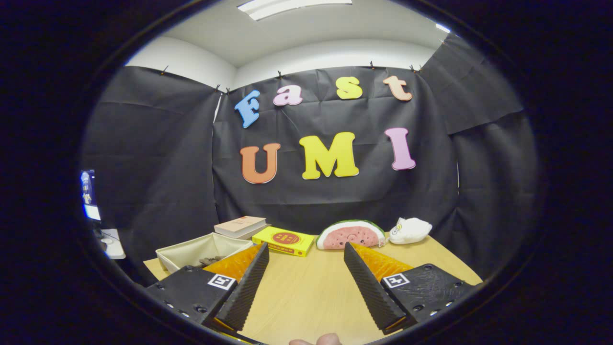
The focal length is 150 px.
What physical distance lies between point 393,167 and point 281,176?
0.709 meters

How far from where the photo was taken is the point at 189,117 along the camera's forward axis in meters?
0.854

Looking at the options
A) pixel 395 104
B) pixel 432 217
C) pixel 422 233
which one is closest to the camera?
pixel 422 233

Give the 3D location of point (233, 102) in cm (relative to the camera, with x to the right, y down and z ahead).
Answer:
(-70.4, -76.0, 112.8)

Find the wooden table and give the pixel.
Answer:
[306, 292]

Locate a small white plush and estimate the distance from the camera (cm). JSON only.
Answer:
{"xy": [410, 230], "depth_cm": 50.3}

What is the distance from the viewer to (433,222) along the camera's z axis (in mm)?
728

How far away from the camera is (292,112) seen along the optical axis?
1004 mm

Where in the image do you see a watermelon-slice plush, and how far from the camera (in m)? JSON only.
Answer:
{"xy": [351, 235], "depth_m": 0.579}

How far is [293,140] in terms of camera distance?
0.999 metres

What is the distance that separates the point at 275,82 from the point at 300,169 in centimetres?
89.5

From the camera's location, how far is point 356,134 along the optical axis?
2.966 feet

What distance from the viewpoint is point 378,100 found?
2.833 feet

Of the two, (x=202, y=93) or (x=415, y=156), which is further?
(x=202, y=93)

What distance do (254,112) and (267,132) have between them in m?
0.266

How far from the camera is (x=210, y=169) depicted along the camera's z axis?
1085 millimetres

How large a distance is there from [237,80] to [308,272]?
1.944 m

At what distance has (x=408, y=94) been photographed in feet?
2.605

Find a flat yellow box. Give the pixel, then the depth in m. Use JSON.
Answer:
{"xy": [284, 240], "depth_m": 0.615}

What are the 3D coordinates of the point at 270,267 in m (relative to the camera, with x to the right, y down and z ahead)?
(-0.146, 0.385, 0.447)

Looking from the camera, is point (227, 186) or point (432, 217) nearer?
point (432, 217)

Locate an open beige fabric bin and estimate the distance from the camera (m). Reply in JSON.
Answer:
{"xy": [201, 249], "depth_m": 0.357}
